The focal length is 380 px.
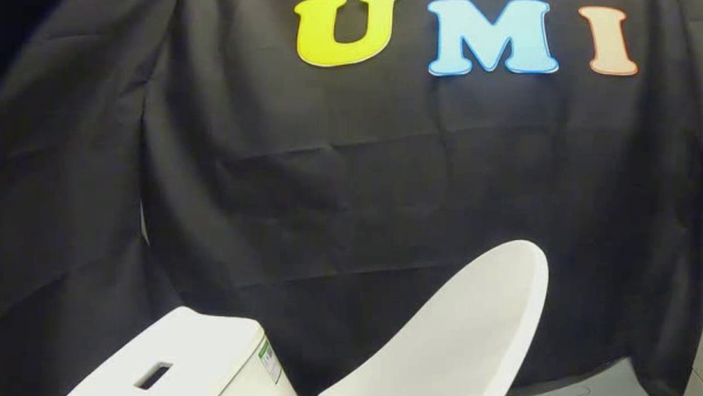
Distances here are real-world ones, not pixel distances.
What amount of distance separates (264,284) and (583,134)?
1057mm

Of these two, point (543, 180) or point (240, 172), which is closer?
point (543, 180)

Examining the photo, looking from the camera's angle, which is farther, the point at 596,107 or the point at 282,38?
the point at 282,38

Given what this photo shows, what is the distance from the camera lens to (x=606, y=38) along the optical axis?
92.5 cm

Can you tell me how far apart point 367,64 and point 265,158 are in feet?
1.344

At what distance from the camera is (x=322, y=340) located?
1.071m

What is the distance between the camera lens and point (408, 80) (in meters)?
1.028

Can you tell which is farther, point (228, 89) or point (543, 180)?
point (228, 89)

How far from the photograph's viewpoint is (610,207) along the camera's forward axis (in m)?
0.932

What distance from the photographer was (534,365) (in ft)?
3.205

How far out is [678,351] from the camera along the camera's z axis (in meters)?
0.827

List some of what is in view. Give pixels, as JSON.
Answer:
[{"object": "lid", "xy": [444, 359]}]

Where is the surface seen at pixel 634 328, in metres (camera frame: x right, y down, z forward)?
(0.930, 0.492, 0.931)

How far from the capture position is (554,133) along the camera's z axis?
3.120 feet

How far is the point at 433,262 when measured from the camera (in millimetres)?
998

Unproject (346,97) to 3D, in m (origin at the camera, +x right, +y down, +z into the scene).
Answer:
(-0.036, -0.323, 1.056)

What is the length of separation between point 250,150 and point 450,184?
591 millimetres

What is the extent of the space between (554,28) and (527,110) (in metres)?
0.354
